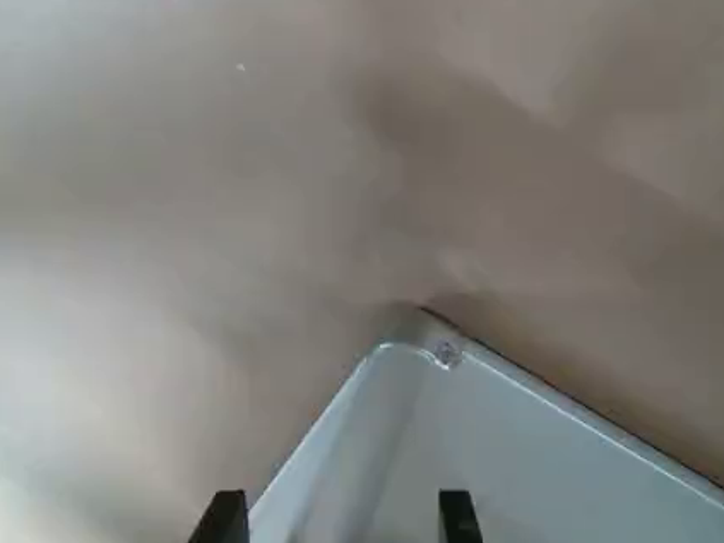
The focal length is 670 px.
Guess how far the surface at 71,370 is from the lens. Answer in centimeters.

32.4 cm

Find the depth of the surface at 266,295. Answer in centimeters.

24.5 cm

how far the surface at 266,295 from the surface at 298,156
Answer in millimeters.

62 mm

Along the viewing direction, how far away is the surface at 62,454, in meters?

0.384 m

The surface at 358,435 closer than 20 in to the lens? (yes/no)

Yes

